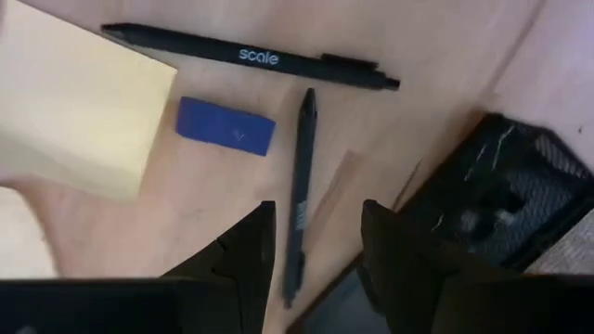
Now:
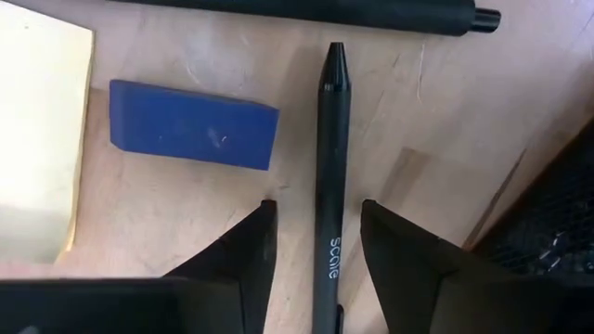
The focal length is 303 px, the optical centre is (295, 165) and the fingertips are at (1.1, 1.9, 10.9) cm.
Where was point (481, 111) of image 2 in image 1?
[394, 132]
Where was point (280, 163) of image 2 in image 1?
[273, 154]
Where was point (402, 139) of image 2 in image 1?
[347, 145]
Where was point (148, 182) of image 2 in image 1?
[191, 158]
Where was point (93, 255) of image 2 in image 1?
[148, 203]
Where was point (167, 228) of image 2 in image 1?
[198, 190]
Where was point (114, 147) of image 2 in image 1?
[177, 135]
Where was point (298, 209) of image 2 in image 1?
[281, 184]
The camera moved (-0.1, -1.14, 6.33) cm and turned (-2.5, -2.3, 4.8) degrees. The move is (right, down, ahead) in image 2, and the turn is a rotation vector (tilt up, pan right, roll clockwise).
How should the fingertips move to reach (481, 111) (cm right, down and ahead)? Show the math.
Match in image 1: (394, 132)
Lens distortion: small
Without the rotation = (394, 132) rotated by (2.5, 2.3, -4.8) degrees = (405, 109)
Disparity in x = 405 - 481 = -76 px
Pixels from centre = 405 - 295 = 110 px
Depth = (focal length × move right - pixels from centre × move ahead) / disparity = (303 × (-0.1) - 110 × 6.33) / (-76) = (-30.3 - 696.3) / (-76) = -726.6 / (-76) = 9.6 cm
Right of the camera = (x - centre x) × depth / focal length = (481 - 295) × 9.6 / 303 = 5.9 cm
Down from the camera = (y - centre y) × depth / focal length = (111 - 165) × 9.6 / 303 = -1.7 cm
Offset = (right, down, depth) - fingertips = (5.9, -1.7, 9.6) - (1.1, 1.9, 10.9) = (4.8, -3.6, -1.3) cm
Is that point where the fingertips would close? no
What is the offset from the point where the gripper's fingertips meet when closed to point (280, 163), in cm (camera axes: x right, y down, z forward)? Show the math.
Match in image 1: (273, 154)
Lens distortion: small
Without the rotation = (273, 154) rotated by (2.5, 2.3, -4.8) degrees = (284, 142)
Disparity in y = 142 - 163 = -21 px
Pixels from centre = 142 - 165 = -23 px
Depth = (focal length × move down - pixels from centre × move ahead) / disparity = (303 × (-1.14) - (-23) × 6.33) / (-21) = (-345.42 - (-145.59)) / (-21) = -199.83 / (-21) = 9.5 cm
Right of the camera = (x - centre x) × depth / focal length = (280 - 295) × 9.5 / 303 = -0.5 cm
Down from the camera = (y - centre y) × depth / focal length = (163 - 165) × 9.5 / 303 = -0.1 cm
Offset = (right, down, depth) - fingertips = (-0.5, -0.1, 9.5) - (1.1, 1.9, 10.9) = (-1.6, -2.0, -1.4) cm
Is that point where the fingertips would close? no
